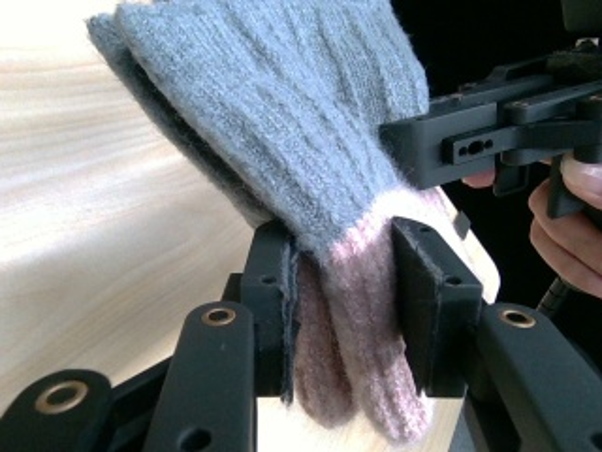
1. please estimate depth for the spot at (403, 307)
92 millimeters
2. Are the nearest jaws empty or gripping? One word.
Gripping
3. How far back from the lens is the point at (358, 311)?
90 millimeters
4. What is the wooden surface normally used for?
It is normally used for putting things on or working on.
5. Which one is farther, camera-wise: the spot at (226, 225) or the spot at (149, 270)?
The spot at (226, 225)
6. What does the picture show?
Black gripper jaws hold a blue-grey and pink knitted item over a light wooden surface, with a hand and another black gripper at the right.
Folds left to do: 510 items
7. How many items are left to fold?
There are 510 items left to fold.
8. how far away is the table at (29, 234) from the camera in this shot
186 millimeters
